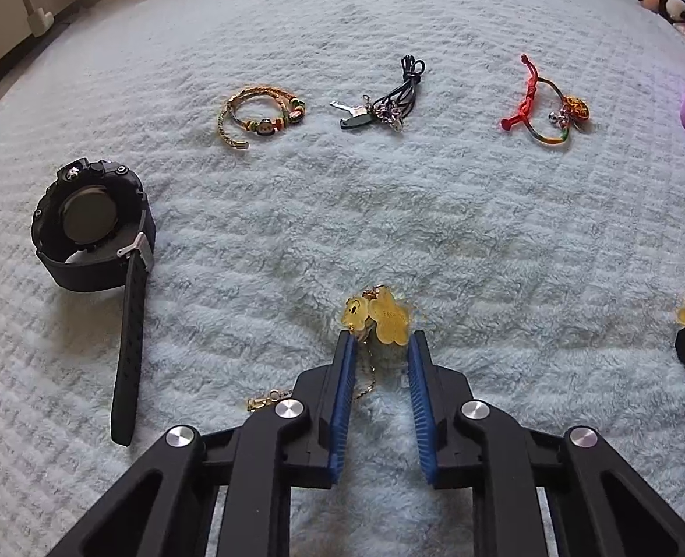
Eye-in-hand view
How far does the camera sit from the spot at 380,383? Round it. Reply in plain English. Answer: About 12 cm.
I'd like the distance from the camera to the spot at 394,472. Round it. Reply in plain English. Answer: Close to 10 cm.
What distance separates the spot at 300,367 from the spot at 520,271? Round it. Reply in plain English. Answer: About 9 cm apart.
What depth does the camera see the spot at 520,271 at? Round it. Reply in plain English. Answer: Close to 13 cm.
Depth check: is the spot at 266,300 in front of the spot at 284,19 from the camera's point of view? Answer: Yes
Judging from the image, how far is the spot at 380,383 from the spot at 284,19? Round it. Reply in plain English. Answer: I get 35 cm.
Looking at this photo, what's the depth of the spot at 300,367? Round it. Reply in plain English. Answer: The depth is 12 cm.
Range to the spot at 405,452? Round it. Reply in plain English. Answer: Roughly 11 cm from the viewpoint.
